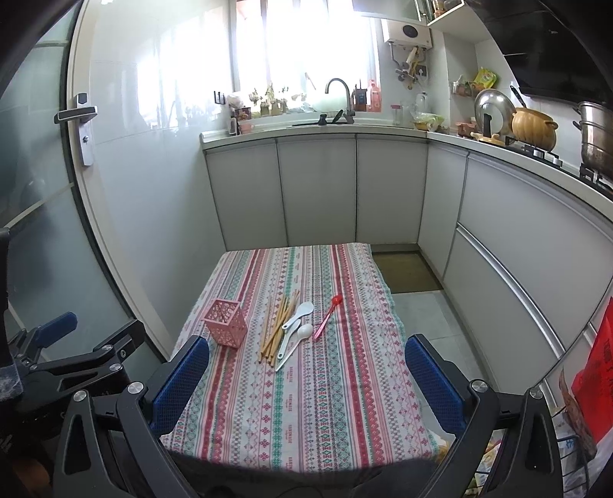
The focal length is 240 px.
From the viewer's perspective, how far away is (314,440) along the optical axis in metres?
0.370

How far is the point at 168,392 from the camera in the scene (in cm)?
7.3

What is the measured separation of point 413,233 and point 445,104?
0.948 meters

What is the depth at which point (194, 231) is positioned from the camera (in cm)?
105.6

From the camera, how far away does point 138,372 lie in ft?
1.562

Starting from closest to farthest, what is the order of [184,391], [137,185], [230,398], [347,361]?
[184,391]
[230,398]
[347,361]
[137,185]

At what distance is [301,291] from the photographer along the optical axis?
0.744 meters

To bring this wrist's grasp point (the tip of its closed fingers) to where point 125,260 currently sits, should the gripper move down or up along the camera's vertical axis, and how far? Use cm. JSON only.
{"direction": "up", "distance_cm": 5.8}

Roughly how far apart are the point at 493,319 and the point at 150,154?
140.9 cm

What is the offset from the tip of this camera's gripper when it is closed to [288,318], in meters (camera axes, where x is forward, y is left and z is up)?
(0.510, 0.054, -0.101)

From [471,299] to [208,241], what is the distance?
51.87 inches

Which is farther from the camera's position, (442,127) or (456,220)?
(442,127)

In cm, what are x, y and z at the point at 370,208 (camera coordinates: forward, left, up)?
(128.5, -35.5, 34.4)

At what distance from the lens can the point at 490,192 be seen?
2.055ft

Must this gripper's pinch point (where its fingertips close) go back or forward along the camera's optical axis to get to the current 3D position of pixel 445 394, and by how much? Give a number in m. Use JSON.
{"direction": "back", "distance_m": 0.056}

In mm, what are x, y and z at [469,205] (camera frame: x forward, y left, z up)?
(782, -662, 261)

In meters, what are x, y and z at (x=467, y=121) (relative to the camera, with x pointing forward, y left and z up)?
(1.077, -1.064, 0.985)

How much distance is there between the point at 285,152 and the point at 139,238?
81.9 centimetres

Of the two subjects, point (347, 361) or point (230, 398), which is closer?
point (230, 398)

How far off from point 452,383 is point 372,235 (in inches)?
54.16

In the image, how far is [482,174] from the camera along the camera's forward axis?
2.131ft

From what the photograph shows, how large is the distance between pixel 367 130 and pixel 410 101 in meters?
0.732

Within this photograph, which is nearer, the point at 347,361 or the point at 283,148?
the point at 347,361

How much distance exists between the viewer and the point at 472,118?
3.370ft

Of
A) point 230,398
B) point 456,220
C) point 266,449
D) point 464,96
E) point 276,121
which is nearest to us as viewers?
point 266,449

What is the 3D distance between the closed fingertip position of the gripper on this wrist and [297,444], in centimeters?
38.3

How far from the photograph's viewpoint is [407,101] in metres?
1.281
